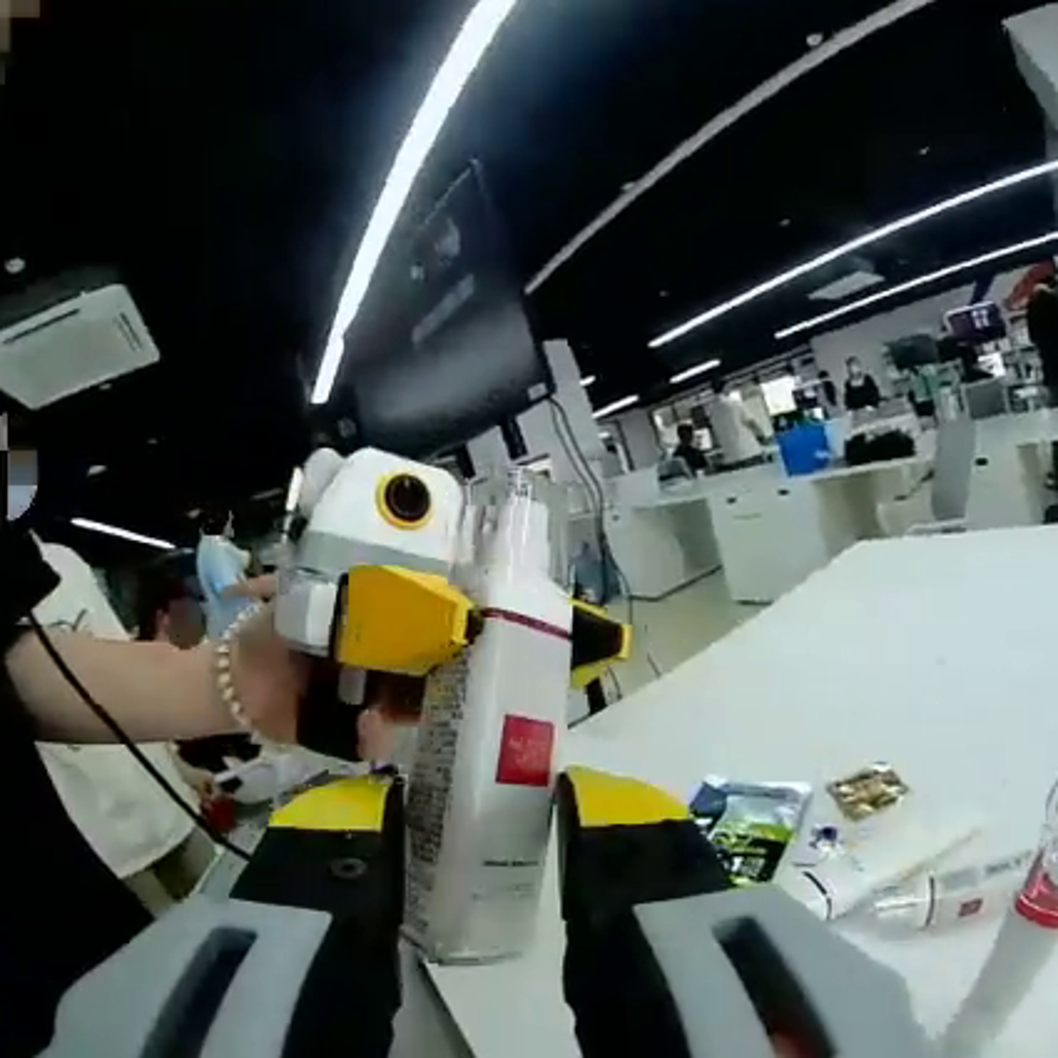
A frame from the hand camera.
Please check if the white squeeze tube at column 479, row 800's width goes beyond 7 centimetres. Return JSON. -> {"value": false}
